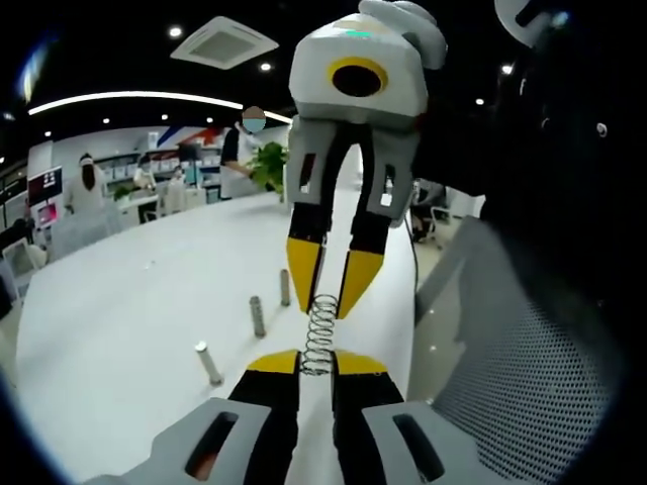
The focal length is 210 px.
I need to know which is nearer the camera, the spot at pixel <212, 191> or the spot at pixel <450, 375>.
=> spot at pixel <450, 375>
I'm trying to figure out how much farther back the spot at pixel <263, 276> is than the spot at pixel <425, 333>. Any idea (centimeters)? Roughly is fine.
=> 15
Compare the depth of the spot at pixel <226, 366> and the spot at pixel <442, 226>. Which is farther?
=> spot at pixel <442, 226>
Depth reading at the spot at pixel <331, 190> (centimeters)? Roughly is fine.
=> 13
Estimate the distance that separates the spot at pixel <442, 226> and the spot at pixel <331, 190>. Report lengths in centimeters. Roughly is fine.
=> 389
